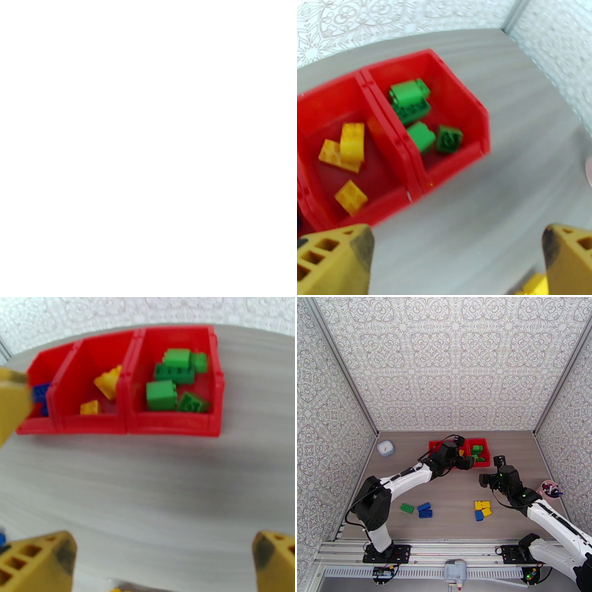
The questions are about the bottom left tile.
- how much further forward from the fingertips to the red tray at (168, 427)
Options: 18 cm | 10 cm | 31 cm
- 18 cm
